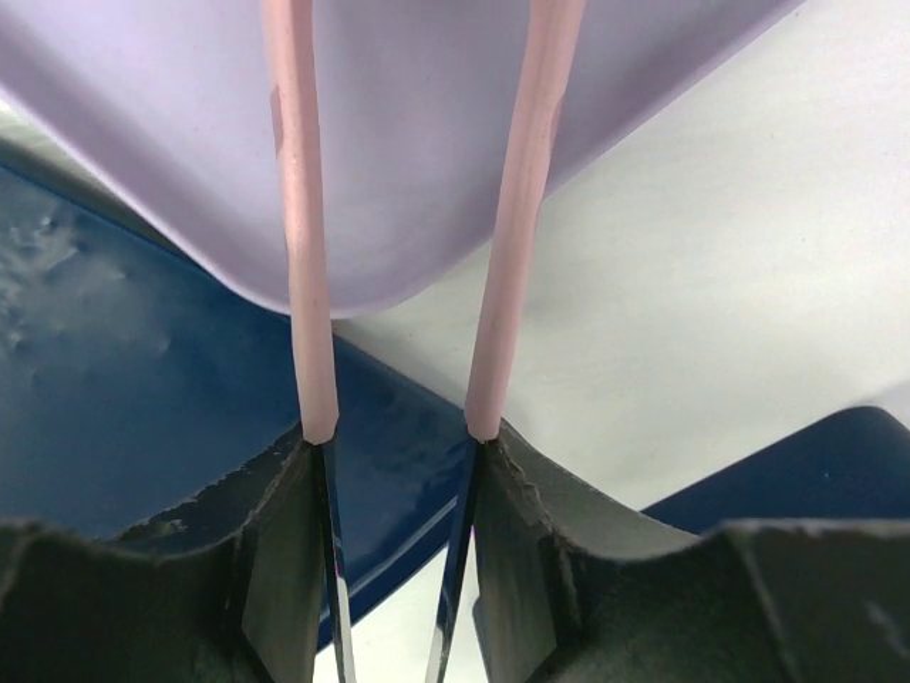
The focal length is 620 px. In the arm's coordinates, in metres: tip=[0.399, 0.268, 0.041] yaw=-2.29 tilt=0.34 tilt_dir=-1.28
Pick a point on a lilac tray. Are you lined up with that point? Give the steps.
Lilac tray: at (131, 74)
Going straight down, the gripper lands at: (381, 343)
Gap right in the picture ≈ -0.050 m
Gap up in the picture ≈ 0.073 m
Picture right, in the arm's axes = (cos(yaw), sin(yaw)) = (cos(-2.29), sin(-2.29)) = (-0.659, -0.752)
Picture up, in the arm's axes = (-sin(yaw), cos(yaw)) = (0.752, -0.659)
Move = gap right * picture right + gap up * picture up = -0.050 * (-0.659, -0.752) + 0.073 * (0.752, -0.659) = (0.088, -0.011) m
Goal = tip + move = (0.399, 0.268) + (0.088, -0.011) = (0.487, 0.257) m
Length of the move = sqrt(0.088^2 + (-0.011)^2) = 0.089 m
Lined up (within 0.02 m)? 0.089 >= 0.02, so no
